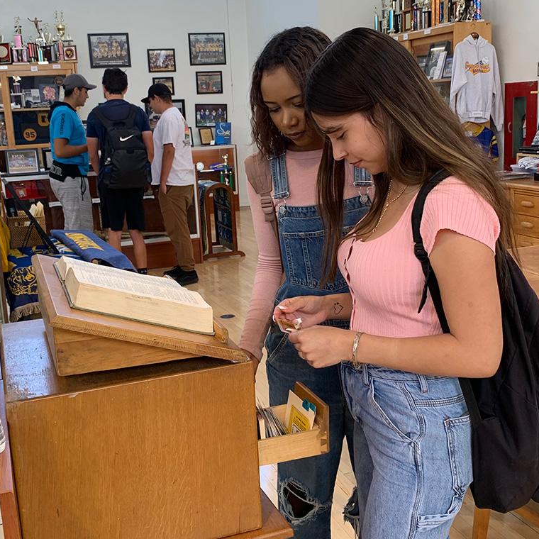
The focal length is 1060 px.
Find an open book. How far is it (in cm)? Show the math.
Position in the image: (133, 296)
Endpoints: (57, 274), (212, 319)
Apparent size = sqrt((212 - 57)**2 + (319 - 274)**2) = 161 px
True size ~ 23.5 cm
Depth = focal length * true size / apparent size = 1060 * 23.5 / 161 = 154.7 cm
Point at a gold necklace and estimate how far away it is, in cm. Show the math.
Position in the image: (388, 203)
Endpoints: (371, 233), (406, 184)
Apparent size = sqrt((406 - 371)**2 + (233 - 184)**2) = 60 px
True size ~ 9.8 cm
Depth = focal length * true size / apparent size = 1060 * 9.8 / 60 = 173.1 cm
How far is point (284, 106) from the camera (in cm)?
189.6
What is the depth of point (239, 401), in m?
1.57
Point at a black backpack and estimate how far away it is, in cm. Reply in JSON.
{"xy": [510, 393], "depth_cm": 163.7}
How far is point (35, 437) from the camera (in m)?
1.48
